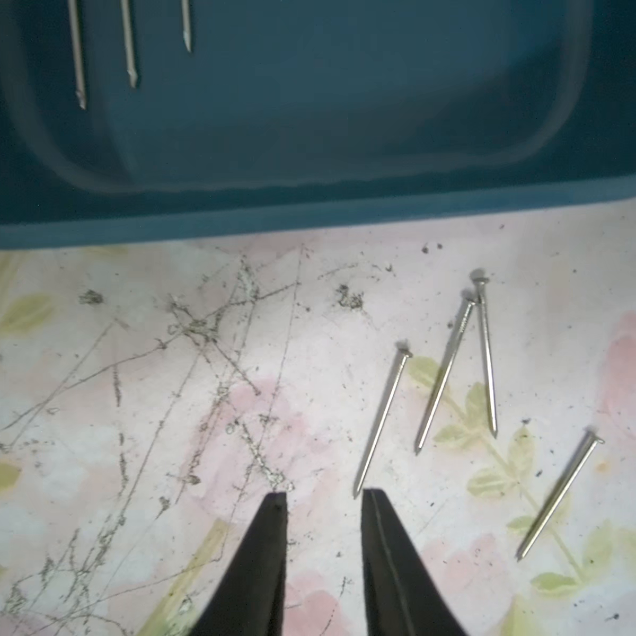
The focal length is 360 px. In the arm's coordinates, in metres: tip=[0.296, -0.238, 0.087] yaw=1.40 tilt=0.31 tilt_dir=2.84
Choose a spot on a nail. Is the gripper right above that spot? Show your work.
Nail: at (591, 440)
Going straight down, the gripper lands at: (320, 400)
Offset right in the picture ≈ 0.134 m
Offset up in the picture ≈ -0.024 m
Picture right, in the arm's axes = (cos(yaw), sin(yaw)) = (cos(1.40), sin(1.40)) = (0.170, 0.985)
Picture up, in the arm's axes = (-sin(yaw), cos(yaw)) = (-0.985, 0.170)
Move = offset right × picture right + offset up × picture up = 0.134 × (0.170, 0.985) + (-0.024) × (-0.985, 0.170) = (0.046, 0.128) m
Goal = tip + move = (0.296, -0.238) + (0.046, 0.128) = (0.342, -0.110) m
Length of the move = √(0.046² + 0.128²) = 0.136 m
Lined up (within 0.02 m)? 0.136 ≥ 0.02, so no
